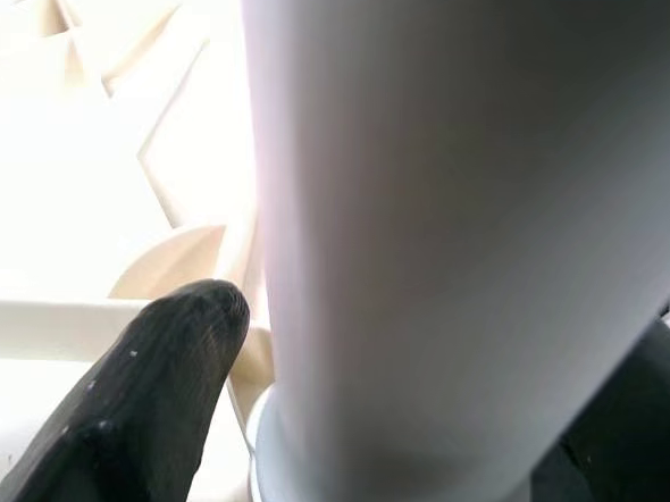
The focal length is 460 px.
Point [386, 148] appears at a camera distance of 0.065 metres.
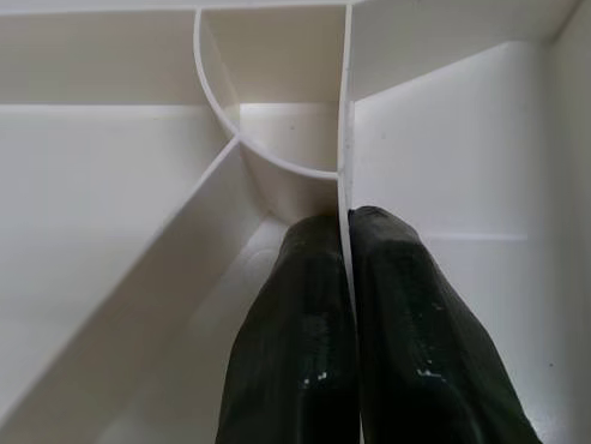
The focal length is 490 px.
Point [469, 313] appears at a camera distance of 0.067 metres.
